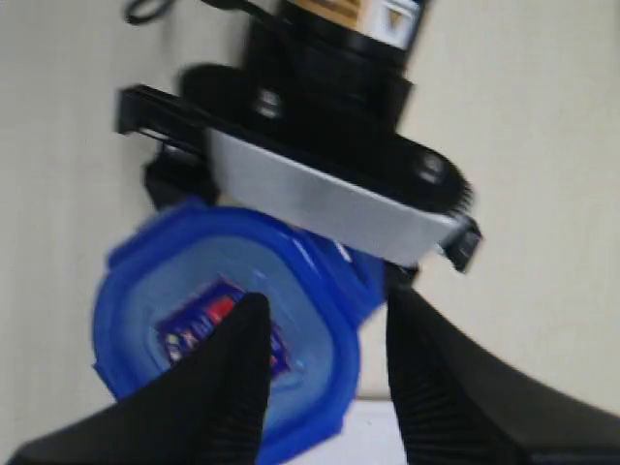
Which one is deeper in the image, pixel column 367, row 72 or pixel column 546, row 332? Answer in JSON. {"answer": "pixel column 546, row 332"}
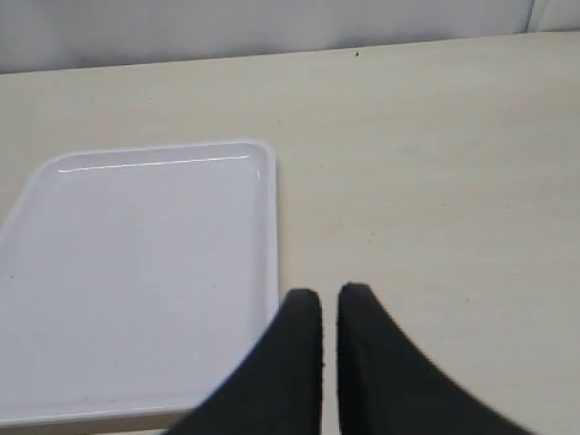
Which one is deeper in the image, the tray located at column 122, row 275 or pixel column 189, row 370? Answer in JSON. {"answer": "tray located at column 122, row 275"}
